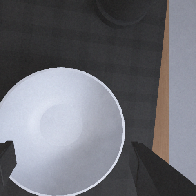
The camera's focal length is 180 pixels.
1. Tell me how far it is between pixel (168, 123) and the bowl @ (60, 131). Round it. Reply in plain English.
That's roughly 19 cm.
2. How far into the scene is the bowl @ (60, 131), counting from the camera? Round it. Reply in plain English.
Approximately 28 cm.
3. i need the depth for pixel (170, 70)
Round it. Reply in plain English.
112 cm.
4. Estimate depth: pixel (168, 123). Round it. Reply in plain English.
Around 32 cm.
